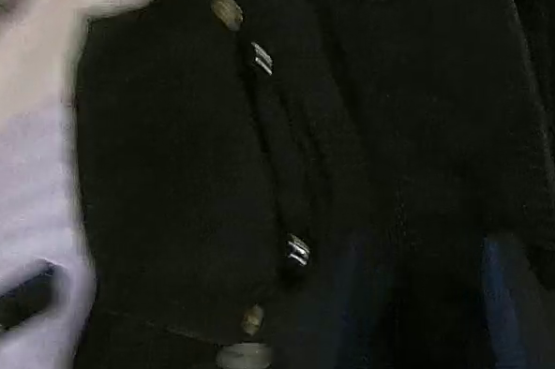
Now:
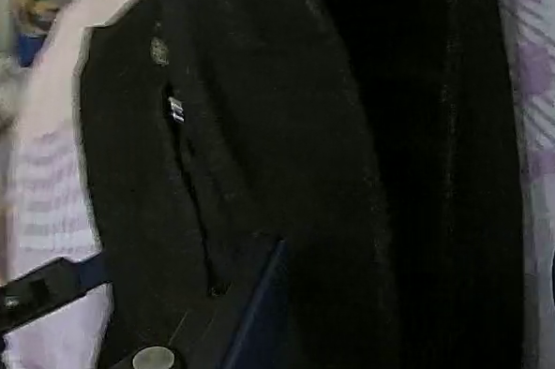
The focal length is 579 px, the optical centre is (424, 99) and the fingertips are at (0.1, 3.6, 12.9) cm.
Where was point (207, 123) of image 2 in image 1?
[311, 66]
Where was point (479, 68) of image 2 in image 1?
out of view
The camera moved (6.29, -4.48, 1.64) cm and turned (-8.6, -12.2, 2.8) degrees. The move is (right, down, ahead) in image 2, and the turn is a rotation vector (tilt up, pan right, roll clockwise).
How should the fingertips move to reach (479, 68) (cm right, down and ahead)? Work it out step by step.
Same point in image 1: out of view, so can't triangulate
Depth: about 14.4 cm
Right of the camera = (x - centre x) * depth / focal length = (479 - 424) * 14.4 / 579 = 1.4 cm
Down from the camera = (y - centre y) * depth / focal length = (68 - 99) * 14.4 / 579 = -0.8 cm
Offset = (right, down, depth) - fingertips = (1.4, -0.8, 14.4) - (0.1, 3.6, 12.9) = (1.3, -4.4, 1.5) cm
Between the fingers? no
